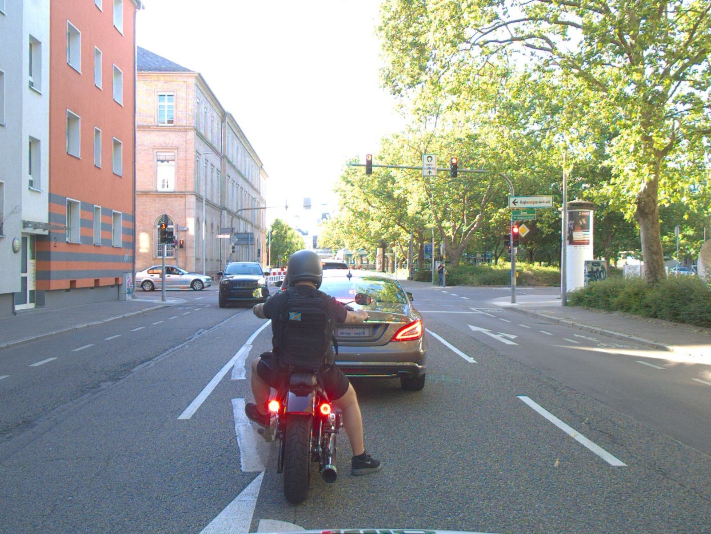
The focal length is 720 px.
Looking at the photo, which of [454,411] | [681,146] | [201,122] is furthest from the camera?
[201,122]

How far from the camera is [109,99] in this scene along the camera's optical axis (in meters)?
27.3

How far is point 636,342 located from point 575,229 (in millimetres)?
17283

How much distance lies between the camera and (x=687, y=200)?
26452 mm

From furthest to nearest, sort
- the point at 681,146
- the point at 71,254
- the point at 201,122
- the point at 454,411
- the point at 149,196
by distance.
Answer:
the point at 201,122, the point at 149,196, the point at 681,146, the point at 71,254, the point at 454,411

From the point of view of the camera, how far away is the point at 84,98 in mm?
24538

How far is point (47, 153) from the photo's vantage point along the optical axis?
21.5 metres

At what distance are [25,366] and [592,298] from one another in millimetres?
18966

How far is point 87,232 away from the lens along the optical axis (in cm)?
2499

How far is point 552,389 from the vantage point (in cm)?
915

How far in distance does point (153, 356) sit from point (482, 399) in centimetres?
646

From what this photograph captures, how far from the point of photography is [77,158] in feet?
78.4

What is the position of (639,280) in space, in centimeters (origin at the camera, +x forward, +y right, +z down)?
(2160, 848, 37)

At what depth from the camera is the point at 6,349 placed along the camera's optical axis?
13460mm

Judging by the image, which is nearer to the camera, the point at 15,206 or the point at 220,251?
the point at 15,206

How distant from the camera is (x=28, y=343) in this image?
1452cm

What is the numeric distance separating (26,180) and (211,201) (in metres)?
35.6

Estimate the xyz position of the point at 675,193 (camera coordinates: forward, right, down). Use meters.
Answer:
(27.19, 12.02, -2.61)

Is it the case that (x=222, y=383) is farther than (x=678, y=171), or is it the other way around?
(x=678, y=171)

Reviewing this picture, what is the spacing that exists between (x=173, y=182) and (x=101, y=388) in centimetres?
4082

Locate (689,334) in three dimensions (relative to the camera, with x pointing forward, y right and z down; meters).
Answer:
(16.16, 7.44, 1.43)

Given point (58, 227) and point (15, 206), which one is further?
point (58, 227)

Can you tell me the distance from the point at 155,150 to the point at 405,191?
72.1 feet
